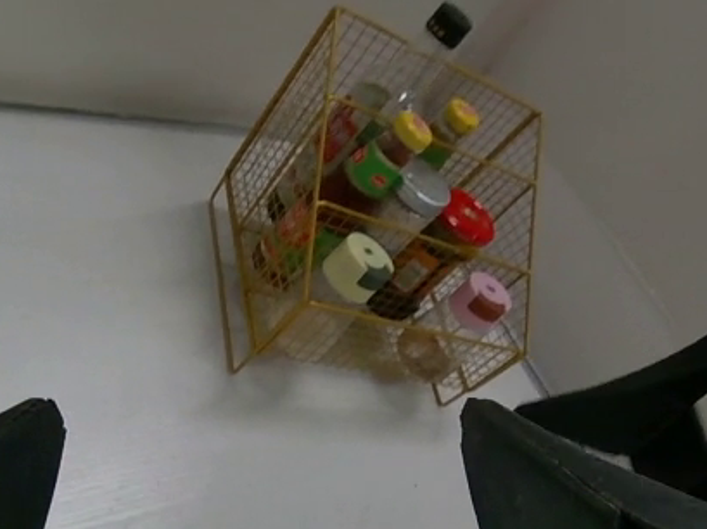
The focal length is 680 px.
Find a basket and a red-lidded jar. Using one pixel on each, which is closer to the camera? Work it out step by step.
Basket: pixel (287, 318), depth ~ 51.3 cm
Red-lidded jar: pixel (464, 225), depth ~ 58.5 cm
Comparison: 51.3 < 58.5
Closer: basket
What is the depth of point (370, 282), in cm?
51.9
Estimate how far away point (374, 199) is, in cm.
54.7
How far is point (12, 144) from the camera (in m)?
0.59
